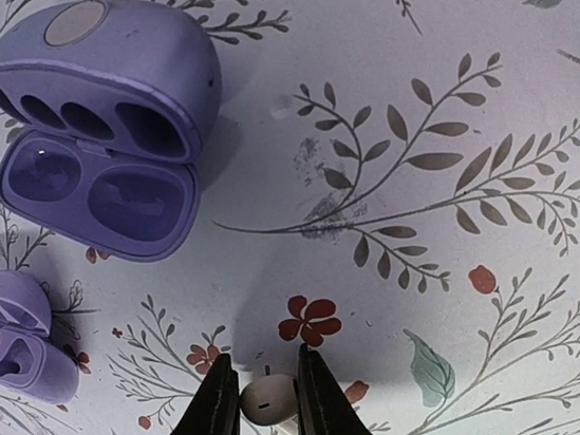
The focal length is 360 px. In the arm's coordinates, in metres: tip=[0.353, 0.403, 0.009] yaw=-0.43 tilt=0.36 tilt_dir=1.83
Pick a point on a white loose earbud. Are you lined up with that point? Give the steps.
White loose earbud: pixel (269, 397)
Spot straight below the gripper: (267, 367)
Error right in the image ≈ 0.003 m
Error up in the image ≈ -0.004 m
Image right, in the arm's axes = (cos(yaw), sin(yaw)) = (cos(-0.43), sin(-0.43)) = (0.909, -0.417)
Image up, in the arm's axes = (-sin(yaw), cos(yaw)) = (0.417, 0.909)
Move = error right × image right + error up × image up = 0.003 × (0.909, -0.417) + (-0.004) × (0.417, 0.909) = (0.001, -0.005) m
Goal = tip + move = (0.353, 0.403) + (0.001, -0.005) = (0.354, 0.398) m
Length of the move = √(0.001² + (-0.005)²) = 0.005 m
Lined up (within 0.02 m)? 0.005 < 0.02, so yes
